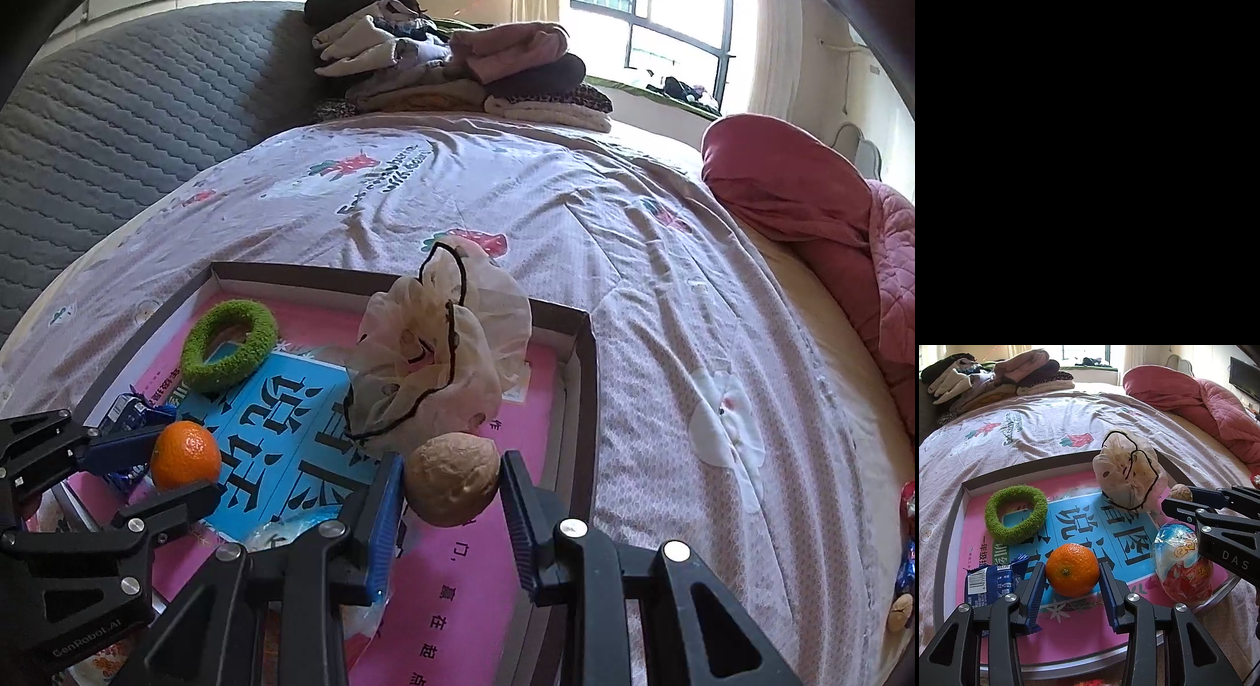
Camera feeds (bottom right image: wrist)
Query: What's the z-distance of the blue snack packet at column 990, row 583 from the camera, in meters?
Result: about 0.097 m
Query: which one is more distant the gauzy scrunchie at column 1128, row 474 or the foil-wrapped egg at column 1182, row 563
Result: the gauzy scrunchie
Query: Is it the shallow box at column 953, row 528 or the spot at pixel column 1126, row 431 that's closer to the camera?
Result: the shallow box at column 953, row 528
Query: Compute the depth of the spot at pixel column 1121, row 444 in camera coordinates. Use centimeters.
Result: about 18.2 cm
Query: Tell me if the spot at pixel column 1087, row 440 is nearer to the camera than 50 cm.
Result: yes
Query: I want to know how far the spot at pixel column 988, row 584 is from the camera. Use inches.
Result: about 3.8 in
